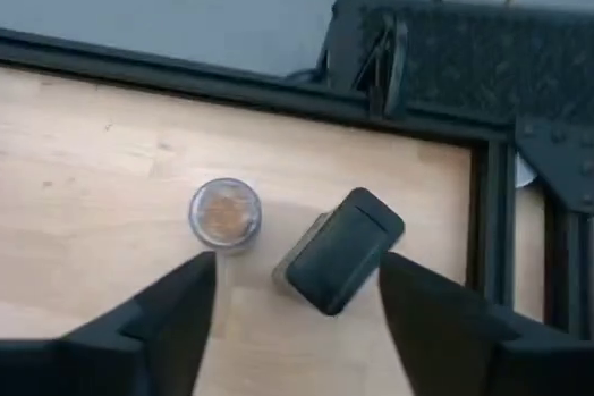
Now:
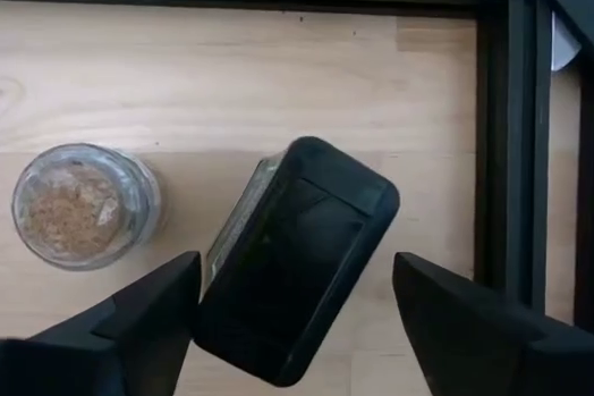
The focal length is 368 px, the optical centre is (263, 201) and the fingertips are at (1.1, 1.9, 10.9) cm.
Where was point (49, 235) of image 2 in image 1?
[212, 222]
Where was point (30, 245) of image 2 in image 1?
[197, 229]
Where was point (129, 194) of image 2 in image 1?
[254, 210]
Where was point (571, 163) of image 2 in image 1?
[535, 252]
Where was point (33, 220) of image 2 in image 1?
[205, 213]
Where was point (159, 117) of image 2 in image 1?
[262, 178]
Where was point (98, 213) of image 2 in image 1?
[240, 215]
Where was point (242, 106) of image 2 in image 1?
[313, 179]
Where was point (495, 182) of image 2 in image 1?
[479, 251]
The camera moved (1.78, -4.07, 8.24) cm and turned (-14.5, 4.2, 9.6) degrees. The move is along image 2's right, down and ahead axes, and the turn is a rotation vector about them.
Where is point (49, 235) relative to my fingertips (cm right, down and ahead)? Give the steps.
In image 1: (212, 222)
Lens distortion: small
With the camera's turn undone = (212, 222) rotated by (14.5, -4.2, -9.6) degrees = (180, 139)
Disparity in x = 180 - 49 = 131 px
Pixels from centre = 180 - 263 = -83 px
Depth = (focal length × move right - pixels from centre × move ahead) / disparity = (368 × 1.78 - (-83) × 8.24) / 131 = (655.04 - (-683.92)) / 131 = 1338.96 / 131 = 10.2 cm
Right of the camera = (x - centre x) × depth / focal length = (49 - 263) × 10.2 / 368 = -5.9 cm
Down from the camera = (y - centre y) × depth / focal length = (235 - 201) × 10.2 / 368 = 0.9 cm
Offset = (right, down, depth) - fingertips = (-5.9, 0.9, 10.2) - (1.1, 1.9, 10.9) = (-7.0, -1.0, -0.7) cm
If I closed now, would that point be between the fingertips? no
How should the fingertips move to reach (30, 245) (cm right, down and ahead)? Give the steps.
In image 1: (197, 229)
Lens distortion: small
With the camera's turn undone = (197, 229) rotated by (14.5, -4.2, -9.6) degrees = (166, 149)
Disparity in x = 166 - 30 = 136 px
Pixels from centre = 166 - 263 = -97 px
Depth = (focal length × move right - pixels from centre × move ahead) / disparity = (368 × 1.78 - (-97) × 8.24) / 136 = (655.04 - (-799.28)) / 136 = 1454.32 / 136 = 10.7 cm
Right of the camera = (x - centre x) × depth / focal length = (30 - 263) × 10.7 / 368 = -6.8 cm
Down from the camera = (y - centre y) × depth / focal length = (245 - 201) × 10.7 / 368 = 1.3 cm
Offset = (right, down, depth) - fingertips = (-6.8, 1.3, 10.7) - (1.1, 1.9, 10.9) = (-7.9, -0.6, -0.2) cm
If I closed now, would that point be between the fingertips? no
